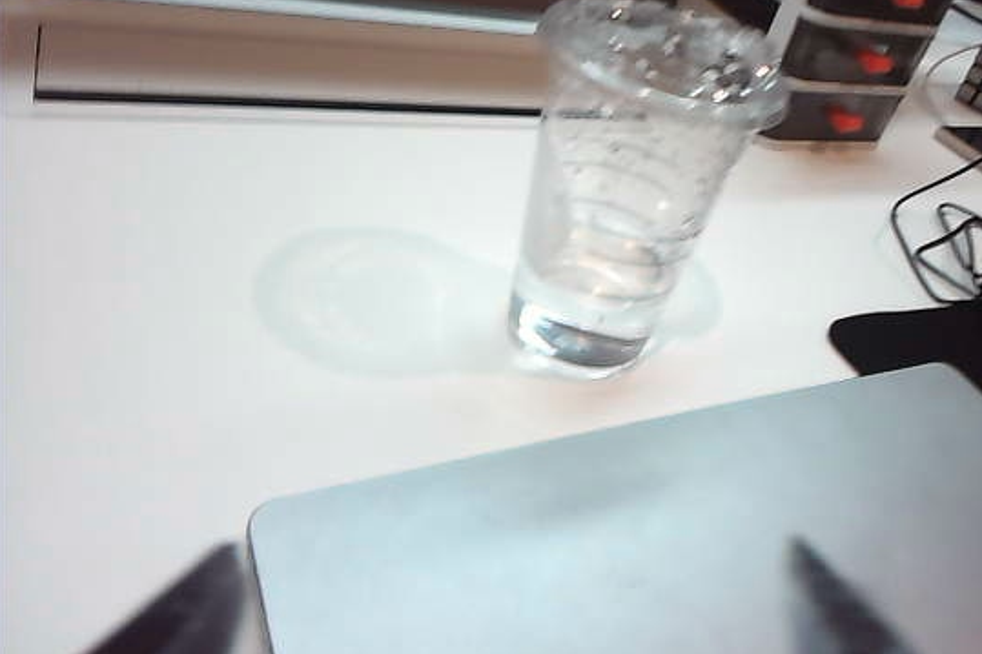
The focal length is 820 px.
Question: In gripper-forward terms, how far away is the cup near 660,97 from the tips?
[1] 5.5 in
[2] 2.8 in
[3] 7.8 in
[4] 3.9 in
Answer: 3

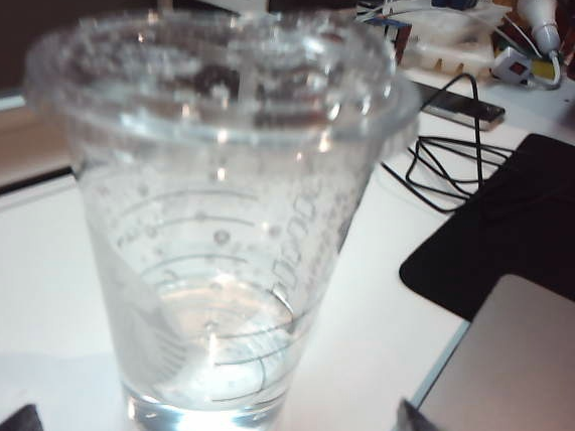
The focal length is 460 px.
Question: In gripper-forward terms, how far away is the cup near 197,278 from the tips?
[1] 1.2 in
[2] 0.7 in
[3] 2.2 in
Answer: 1

